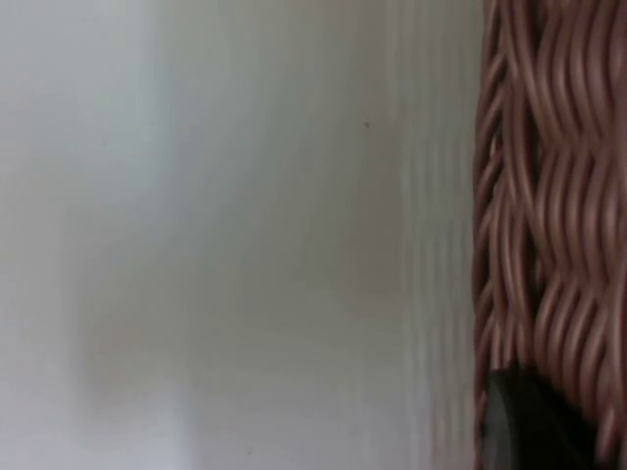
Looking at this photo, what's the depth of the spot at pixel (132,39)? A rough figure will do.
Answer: About 13 cm
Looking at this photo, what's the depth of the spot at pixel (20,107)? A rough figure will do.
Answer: About 12 cm
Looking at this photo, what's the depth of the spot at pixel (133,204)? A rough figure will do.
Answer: About 13 cm
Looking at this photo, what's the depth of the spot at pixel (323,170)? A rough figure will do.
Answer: About 15 cm
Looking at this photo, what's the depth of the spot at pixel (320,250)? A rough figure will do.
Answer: About 15 cm
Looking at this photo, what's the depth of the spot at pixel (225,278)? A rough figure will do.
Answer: About 14 cm
